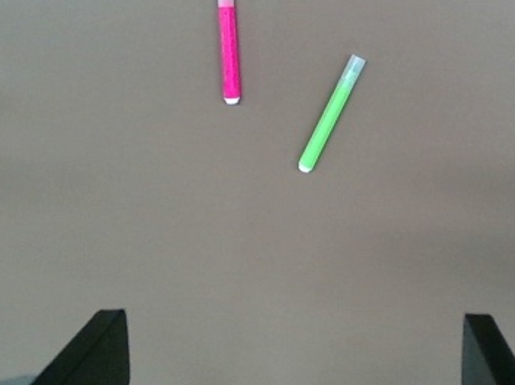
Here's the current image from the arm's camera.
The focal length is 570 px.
Ignoring sideways offset, the green pen at pixel 343,88 is ahead of the fingertips along the gripper's axis by 429mm.
The side of the gripper that the green pen at pixel 343,88 is on is the right.
The gripper, to aim squarely at the green pen at pixel 343,88, must move in the image up.
